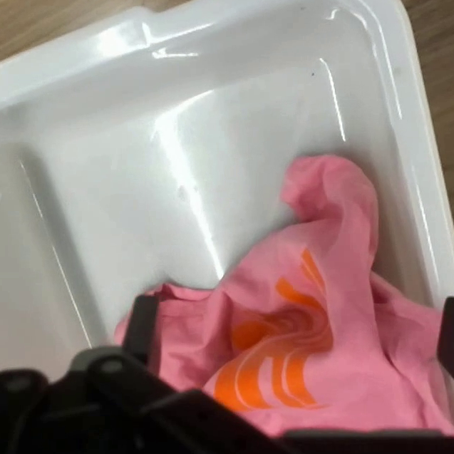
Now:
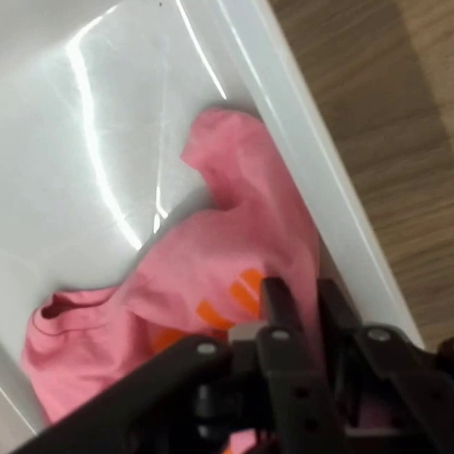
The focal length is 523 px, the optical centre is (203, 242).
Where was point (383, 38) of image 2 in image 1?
[434, 108]
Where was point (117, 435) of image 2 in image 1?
on the gripper
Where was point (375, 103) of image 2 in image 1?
hidden
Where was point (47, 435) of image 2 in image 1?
on the gripper
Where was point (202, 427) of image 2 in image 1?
on the gripper
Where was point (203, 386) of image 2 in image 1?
on the gripper
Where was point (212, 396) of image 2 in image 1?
on the gripper
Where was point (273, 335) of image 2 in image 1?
on the gripper
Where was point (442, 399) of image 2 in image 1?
on the gripper
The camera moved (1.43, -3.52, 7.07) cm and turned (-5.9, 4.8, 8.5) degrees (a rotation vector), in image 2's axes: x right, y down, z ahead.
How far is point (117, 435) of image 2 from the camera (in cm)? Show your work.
In image 1: it moves with the camera, so can't triangulate
Depth ≈ 9.3 cm
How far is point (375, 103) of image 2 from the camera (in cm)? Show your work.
In image 1: hidden, so can't triangulate
Depth ≈ 23.0 cm
